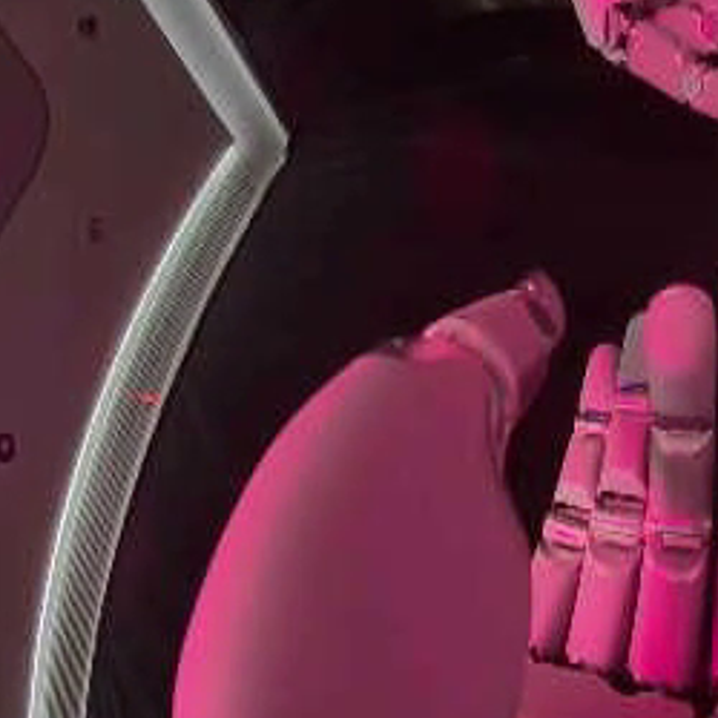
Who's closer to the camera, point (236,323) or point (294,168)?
point (236,323)
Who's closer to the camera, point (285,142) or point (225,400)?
point (225,400)
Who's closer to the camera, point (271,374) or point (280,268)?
point (271,374)
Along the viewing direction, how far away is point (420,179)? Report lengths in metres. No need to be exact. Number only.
1.2
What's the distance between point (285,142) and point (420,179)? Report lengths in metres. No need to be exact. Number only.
0.9
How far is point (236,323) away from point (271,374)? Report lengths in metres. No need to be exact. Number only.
0.3
